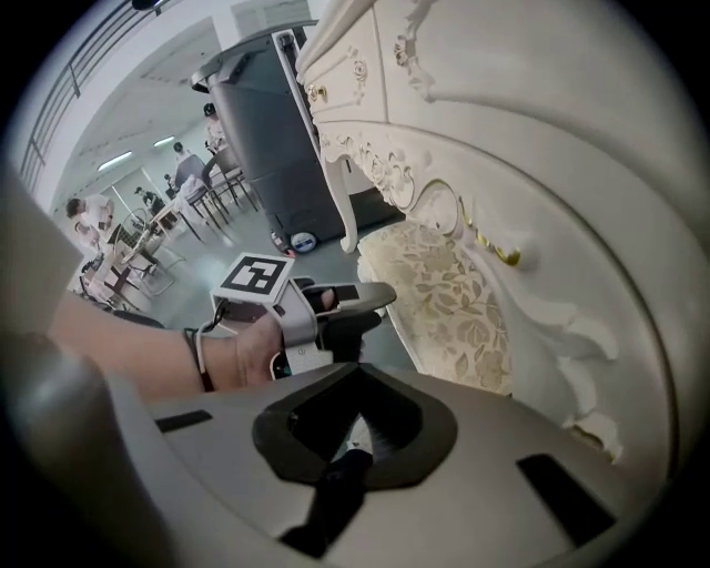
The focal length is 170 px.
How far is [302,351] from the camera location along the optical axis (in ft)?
0.427

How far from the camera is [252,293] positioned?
13.1 centimetres

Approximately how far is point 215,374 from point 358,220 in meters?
0.874

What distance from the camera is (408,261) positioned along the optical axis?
26.2cm

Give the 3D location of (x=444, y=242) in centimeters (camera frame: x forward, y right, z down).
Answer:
(27.3, 15.0, -7.2)

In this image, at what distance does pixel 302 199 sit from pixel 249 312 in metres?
0.711

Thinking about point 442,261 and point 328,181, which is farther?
point 328,181

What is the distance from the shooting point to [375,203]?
0.815 m

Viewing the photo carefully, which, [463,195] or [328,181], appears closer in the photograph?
[463,195]

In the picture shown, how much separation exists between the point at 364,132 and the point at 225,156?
81.03 inches

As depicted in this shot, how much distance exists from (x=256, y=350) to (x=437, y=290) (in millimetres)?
227

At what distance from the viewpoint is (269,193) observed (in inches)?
25.34

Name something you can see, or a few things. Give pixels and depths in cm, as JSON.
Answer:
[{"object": "cushion", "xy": [444, 290], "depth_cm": 22.6}, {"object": "dark grey wheeled cabinet", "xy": [266, 145], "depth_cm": 50.0}]

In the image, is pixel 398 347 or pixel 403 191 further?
pixel 398 347

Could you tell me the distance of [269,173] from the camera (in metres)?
0.583

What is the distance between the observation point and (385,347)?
584mm

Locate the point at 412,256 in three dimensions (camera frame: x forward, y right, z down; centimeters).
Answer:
(26.6, 8.7, -4.3)

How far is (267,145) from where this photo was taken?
501mm
